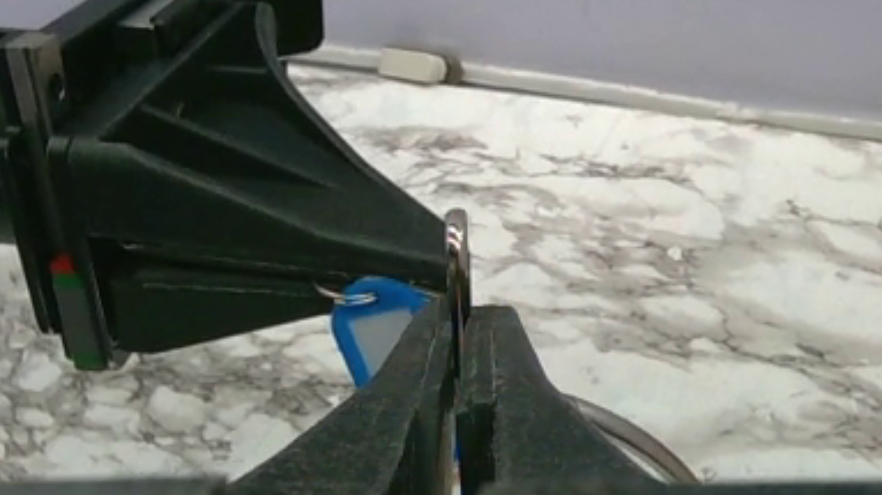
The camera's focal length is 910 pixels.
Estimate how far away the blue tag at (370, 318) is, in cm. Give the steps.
True span: about 2.0 cm
Edges: (343, 356), (397, 282)
Apparent span = sqrt((397 - 343)^2 + (356 - 282)^2) = 92 px
Depth = focal length * true span / apparent span = 910 * 2.0 / 92 = 19.8 cm
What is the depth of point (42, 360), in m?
0.501
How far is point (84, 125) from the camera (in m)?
0.193
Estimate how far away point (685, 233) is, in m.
0.528
